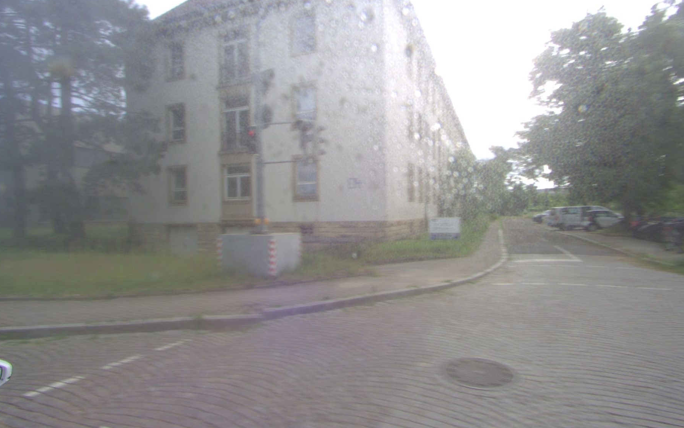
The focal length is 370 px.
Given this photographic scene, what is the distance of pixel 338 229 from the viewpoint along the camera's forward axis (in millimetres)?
18046

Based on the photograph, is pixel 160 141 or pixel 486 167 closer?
pixel 160 141

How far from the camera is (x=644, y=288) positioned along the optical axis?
289 inches

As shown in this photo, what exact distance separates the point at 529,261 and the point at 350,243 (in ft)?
26.4

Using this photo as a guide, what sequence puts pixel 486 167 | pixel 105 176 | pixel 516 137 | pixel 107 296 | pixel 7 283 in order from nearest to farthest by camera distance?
pixel 107 296, pixel 7 283, pixel 105 176, pixel 516 137, pixel 486 167

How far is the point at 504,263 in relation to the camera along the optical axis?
11.7 meters

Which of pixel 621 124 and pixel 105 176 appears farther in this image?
pixel 621 124

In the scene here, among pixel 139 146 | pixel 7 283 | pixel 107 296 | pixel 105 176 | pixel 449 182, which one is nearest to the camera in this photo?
pixel 107 296

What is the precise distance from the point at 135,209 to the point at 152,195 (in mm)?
1705

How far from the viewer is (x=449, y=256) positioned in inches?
509

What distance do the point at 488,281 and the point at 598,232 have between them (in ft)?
68.9

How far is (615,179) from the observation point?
2109 centimetres

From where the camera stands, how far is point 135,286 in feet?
24.6

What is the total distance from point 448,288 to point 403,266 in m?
3.62

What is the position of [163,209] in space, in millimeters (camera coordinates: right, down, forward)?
(-10672, -240, 22438)

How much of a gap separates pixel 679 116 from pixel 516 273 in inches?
597

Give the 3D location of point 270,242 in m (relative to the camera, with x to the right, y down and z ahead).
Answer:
(-1.55, 0.59, 8.08)

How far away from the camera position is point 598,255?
43.0ft

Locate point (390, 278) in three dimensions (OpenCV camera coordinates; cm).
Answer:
(117, 148, 890)

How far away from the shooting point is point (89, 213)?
52.1 ft

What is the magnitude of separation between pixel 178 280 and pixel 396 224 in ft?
40.6

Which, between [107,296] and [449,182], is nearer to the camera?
[107,296]

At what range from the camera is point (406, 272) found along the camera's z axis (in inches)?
395
